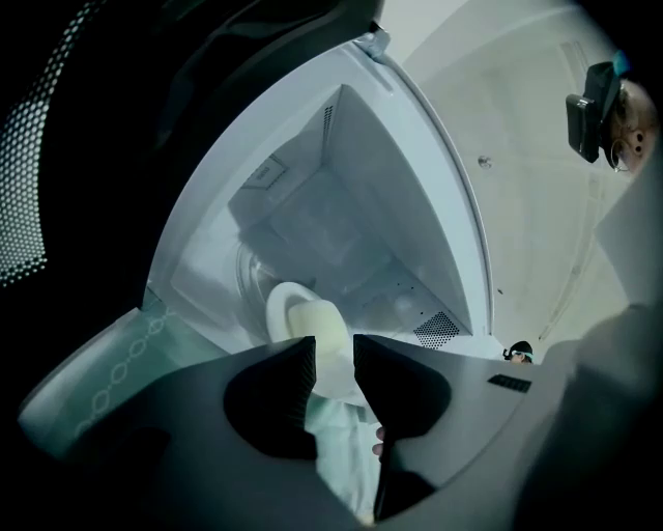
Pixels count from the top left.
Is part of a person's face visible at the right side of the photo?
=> Yes, part of a person's face can be seen there.
How far away does pixel column 418, row 171 sit from the point where this was shot?
=> The camera is separated from pixel column 418, row 171 by 2.9 inches.
Tell me if the point @ column 282, row 301 is beyond 20 inches from the camera.
=> No
depth of the pale yellow bun @ column 323, row 326
=> The distance from the camera to the pale yellow bun @ column 323, row 326 is 6.4 inches.
what's the real distance the point @ column 282, row 301 to the pale yellow bun @ column 323, row 326
=> A straight line from the point @ column 282, row 301 to the pale yellow bun @ column 323, row 326 would be 2.3 inches long.
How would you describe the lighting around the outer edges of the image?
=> Very dark, with heavy shadow
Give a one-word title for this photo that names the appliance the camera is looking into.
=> Microwave
